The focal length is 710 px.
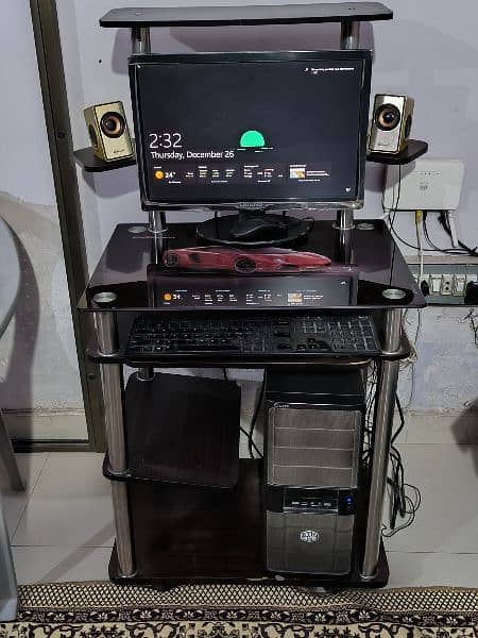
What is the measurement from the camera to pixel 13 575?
1.70 m

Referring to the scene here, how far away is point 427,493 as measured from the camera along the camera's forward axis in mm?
2105

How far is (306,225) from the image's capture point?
1.78 meters

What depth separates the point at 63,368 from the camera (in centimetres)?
221

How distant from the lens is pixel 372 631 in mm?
1704

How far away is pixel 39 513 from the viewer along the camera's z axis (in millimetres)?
2066

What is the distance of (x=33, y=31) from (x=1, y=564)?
4.24ft

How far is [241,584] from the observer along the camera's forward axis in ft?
6.01

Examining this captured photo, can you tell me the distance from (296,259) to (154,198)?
1.23 feet

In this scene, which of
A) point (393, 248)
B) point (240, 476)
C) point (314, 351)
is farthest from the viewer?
point (240, 476)

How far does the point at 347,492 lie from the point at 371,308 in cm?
46

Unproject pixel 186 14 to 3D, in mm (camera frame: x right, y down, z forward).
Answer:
(-119, -688, 1605)

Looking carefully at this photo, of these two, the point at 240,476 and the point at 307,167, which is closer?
the point at 307,167

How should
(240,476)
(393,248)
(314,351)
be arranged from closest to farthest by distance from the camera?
(314,351)
(393,248)
(240,476)

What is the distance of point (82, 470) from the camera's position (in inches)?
87.7

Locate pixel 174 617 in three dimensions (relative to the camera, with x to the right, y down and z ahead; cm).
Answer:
(-16, 73, 174)

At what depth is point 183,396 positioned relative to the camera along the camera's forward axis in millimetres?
1994

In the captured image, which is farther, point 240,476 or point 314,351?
point 240,476

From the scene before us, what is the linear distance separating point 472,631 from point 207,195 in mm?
1221

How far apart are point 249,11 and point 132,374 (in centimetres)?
103

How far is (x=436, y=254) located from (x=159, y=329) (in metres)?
0.92

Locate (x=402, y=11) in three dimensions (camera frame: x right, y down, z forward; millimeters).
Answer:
(406, -765, 1767)

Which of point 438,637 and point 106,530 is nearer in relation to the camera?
point 438,637
